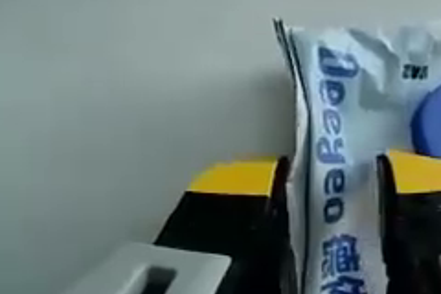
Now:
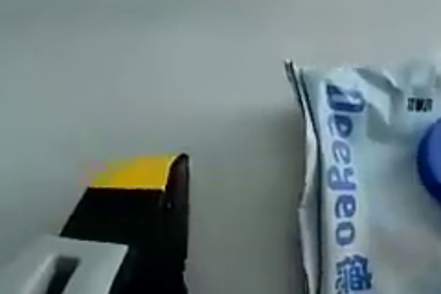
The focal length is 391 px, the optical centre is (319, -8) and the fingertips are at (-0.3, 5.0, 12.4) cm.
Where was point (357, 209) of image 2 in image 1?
[346, 183]
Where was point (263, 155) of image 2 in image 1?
[249, 122]
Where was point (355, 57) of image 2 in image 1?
[348, 20]
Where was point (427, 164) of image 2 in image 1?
[421, 135]
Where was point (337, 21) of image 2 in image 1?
out of view
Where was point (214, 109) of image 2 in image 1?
[201, 75]
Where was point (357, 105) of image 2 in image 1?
[350, 70]
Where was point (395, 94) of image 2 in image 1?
[391, 60]
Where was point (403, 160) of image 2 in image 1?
[396, 131]
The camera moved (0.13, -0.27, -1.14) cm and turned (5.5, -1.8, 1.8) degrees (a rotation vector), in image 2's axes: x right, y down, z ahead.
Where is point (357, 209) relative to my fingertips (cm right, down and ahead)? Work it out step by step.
Same point in image 1: (346, 183)
Lens distortion: too large to triangulate
Depth ≈ 12.0 cm
Right of the camera ≈ 1.3 cm
Down from the camera ≈ 7.5 cm
Offset = (right, down, depth) − fingertips = (1.3, 7.5, 12.0) − (-0.3, 5.0, 12.4) = (1.6, 2.5, -0.4) cm
Between the fingers? no
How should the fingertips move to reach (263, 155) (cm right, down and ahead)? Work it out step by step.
Same point in image 1: (249, 122)
Lens distortion: too large to triangulate
Depth ≈ 14.0 cm
Right of the camera ≈ -2.2 cm
Down from the camera ≈ 6.3 cm
Offset = (right, down, depth) − fingertips = (-2.2, 6.3, 14.0) − (-0.3, 5.0, 12.4) = (-1.9, 1.3, 1.6) cm
Between the fingers? no
